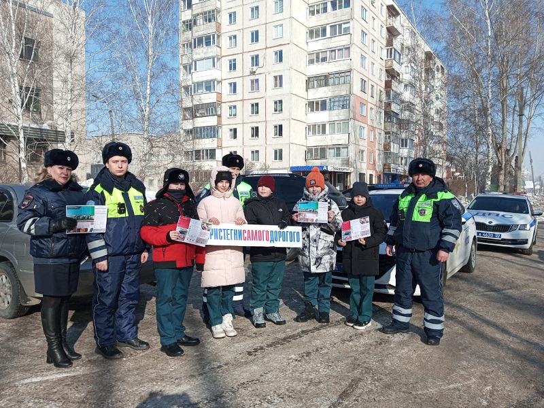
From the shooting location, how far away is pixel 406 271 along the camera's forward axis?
15.3 ft

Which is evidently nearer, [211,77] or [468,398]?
[468,398]

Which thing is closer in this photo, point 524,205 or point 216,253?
point 216,253

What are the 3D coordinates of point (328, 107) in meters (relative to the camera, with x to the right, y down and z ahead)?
(5.73, -9.89, 41.25)

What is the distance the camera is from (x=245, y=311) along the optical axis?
541 cm

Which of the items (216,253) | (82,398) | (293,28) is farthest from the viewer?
(293,28)

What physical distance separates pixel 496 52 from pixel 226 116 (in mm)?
27602

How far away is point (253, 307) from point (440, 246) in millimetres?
2292

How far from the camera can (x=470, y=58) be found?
73.6 ft

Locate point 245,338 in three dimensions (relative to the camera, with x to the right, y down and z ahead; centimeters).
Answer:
(-30, 152, 455)

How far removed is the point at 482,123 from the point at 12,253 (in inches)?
953

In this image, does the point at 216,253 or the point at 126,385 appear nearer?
the point at 126,385

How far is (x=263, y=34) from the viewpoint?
135ft

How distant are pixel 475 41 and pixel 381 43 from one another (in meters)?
24.9

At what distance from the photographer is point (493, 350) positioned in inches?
167

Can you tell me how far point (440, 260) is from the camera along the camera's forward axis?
14.4 ft

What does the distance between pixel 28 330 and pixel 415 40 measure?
1076 inches

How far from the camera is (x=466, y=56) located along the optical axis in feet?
74.0

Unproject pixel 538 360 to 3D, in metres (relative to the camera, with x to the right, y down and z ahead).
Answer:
(2.66, 1.56, 4.03)

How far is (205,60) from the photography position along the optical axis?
43688mm

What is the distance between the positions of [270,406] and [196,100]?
141 feet

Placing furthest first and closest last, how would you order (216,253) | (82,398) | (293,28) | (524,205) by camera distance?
(293,28)
(524,205)
(216,253)
(82,398)

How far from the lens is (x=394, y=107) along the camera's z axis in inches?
1857
